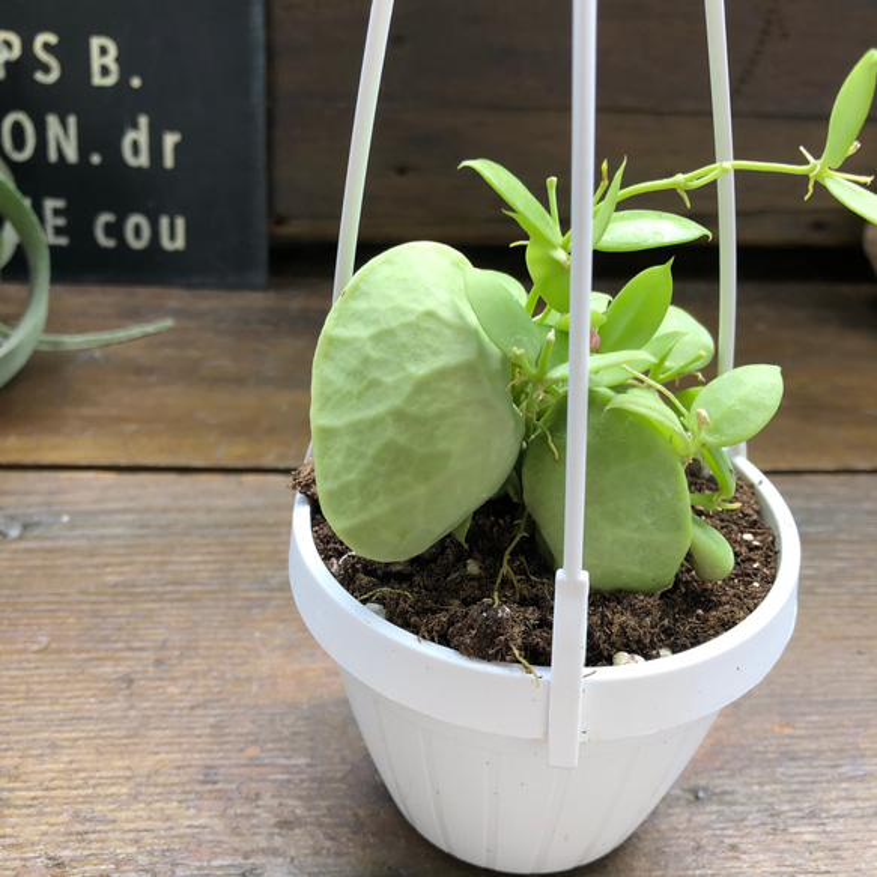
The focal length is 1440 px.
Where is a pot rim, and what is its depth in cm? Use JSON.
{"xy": [516, 688], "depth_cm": 31.8}
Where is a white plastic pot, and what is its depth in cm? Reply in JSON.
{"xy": [501, 716], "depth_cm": 32.2}
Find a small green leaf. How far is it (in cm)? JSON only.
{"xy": [649, 230], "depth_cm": 32.9}
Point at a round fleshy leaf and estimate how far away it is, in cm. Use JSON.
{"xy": [408, 405], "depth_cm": 31.9}
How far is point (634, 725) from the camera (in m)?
0.33
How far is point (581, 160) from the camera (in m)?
0.28
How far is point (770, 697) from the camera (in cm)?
45.3
